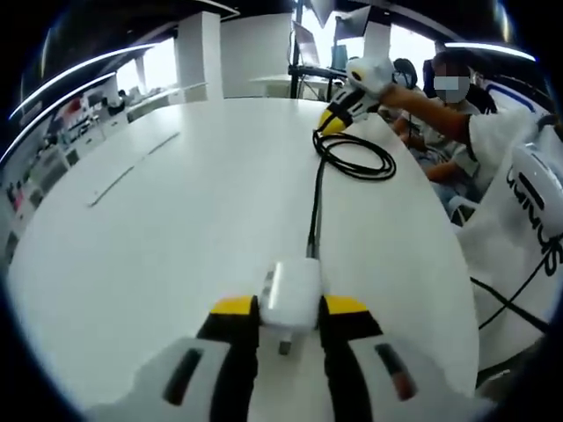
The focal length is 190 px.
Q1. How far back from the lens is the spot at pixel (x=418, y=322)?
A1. 107 mm

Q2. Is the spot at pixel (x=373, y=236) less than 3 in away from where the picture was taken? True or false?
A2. False

